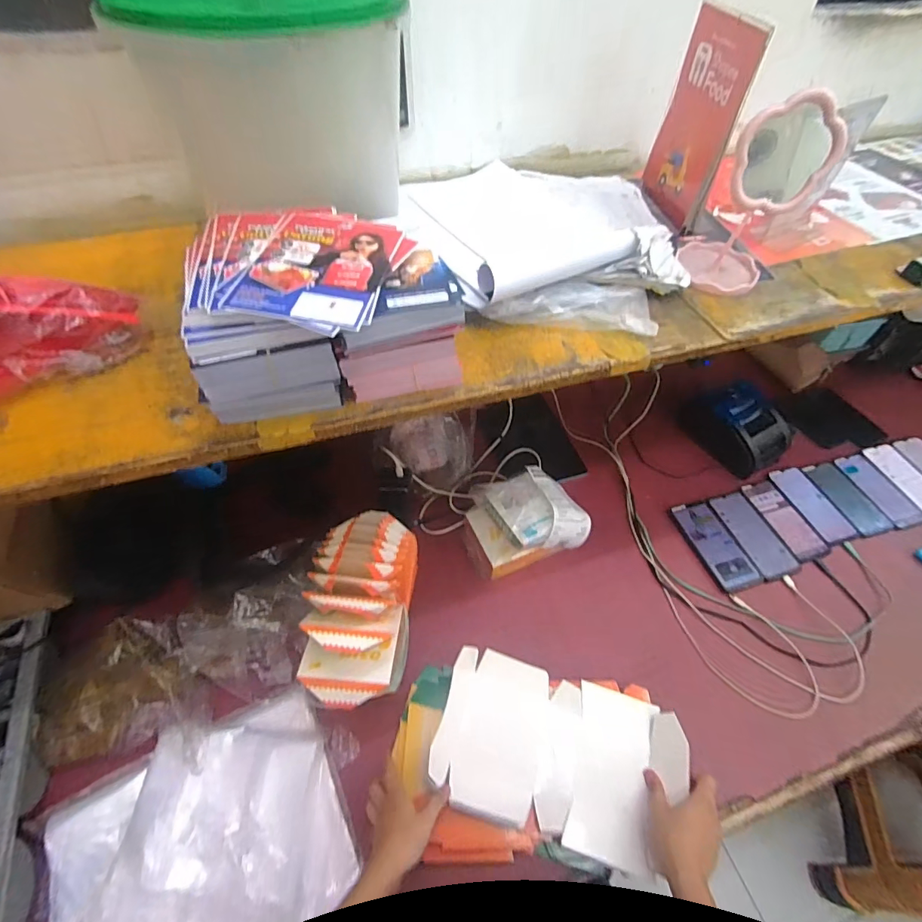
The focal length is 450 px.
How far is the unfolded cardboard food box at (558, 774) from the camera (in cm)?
57.9
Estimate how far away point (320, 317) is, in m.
0.346
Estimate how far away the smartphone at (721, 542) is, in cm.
79.1
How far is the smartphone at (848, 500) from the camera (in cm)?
86.5
